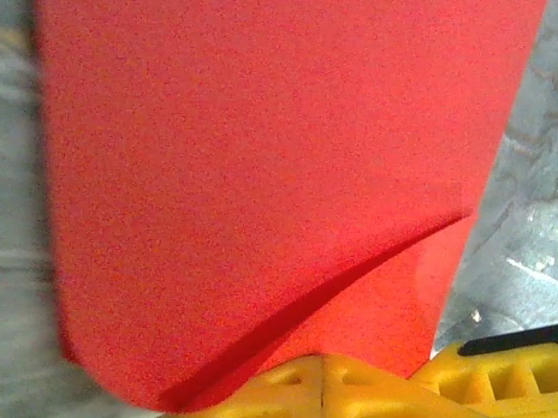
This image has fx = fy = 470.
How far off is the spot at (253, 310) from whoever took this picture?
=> 72mm
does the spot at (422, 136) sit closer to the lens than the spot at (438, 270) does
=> Yes
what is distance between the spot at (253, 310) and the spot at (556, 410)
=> 83mm
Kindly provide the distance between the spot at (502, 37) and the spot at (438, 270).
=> 56mm
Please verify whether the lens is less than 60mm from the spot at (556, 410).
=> No
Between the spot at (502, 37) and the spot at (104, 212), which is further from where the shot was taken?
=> The spot at (502, 37)
